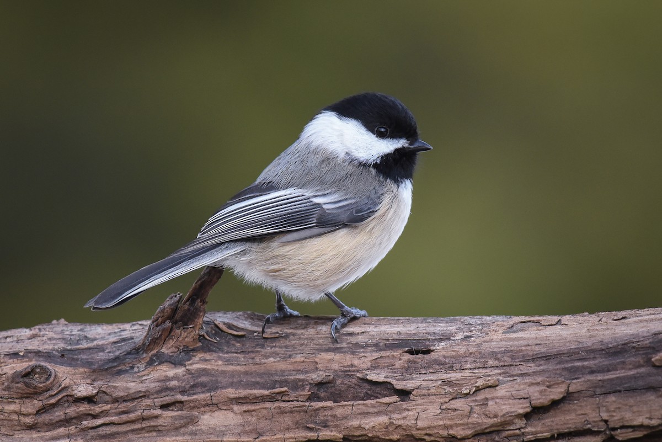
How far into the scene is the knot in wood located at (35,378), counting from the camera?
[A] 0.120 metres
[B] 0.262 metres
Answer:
B
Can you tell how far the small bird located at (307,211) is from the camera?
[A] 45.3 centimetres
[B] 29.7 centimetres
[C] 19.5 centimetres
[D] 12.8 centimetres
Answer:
B
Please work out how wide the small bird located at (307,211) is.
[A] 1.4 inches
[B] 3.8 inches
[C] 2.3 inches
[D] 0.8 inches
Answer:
C
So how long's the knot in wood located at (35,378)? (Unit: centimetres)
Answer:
1.2 centimetres.
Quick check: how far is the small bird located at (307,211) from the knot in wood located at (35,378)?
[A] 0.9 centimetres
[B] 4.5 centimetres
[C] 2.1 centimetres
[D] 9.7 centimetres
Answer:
D
